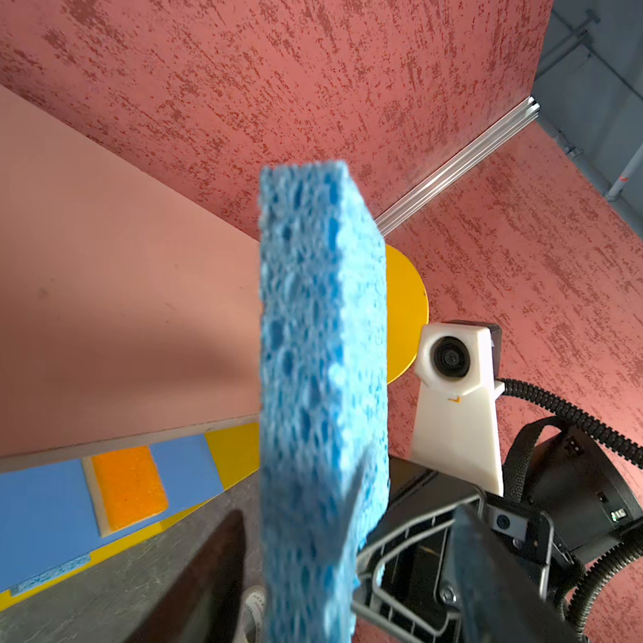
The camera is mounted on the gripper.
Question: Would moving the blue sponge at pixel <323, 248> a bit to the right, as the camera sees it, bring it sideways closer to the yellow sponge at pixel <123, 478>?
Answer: No.

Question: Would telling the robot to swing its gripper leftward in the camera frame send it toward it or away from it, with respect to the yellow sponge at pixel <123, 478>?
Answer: Toward it.

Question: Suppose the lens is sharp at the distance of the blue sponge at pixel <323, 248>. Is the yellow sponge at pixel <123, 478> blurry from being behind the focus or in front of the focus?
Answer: Behind the focus.

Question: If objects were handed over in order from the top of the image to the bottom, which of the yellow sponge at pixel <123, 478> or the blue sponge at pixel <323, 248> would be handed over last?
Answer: The yellow sponge.

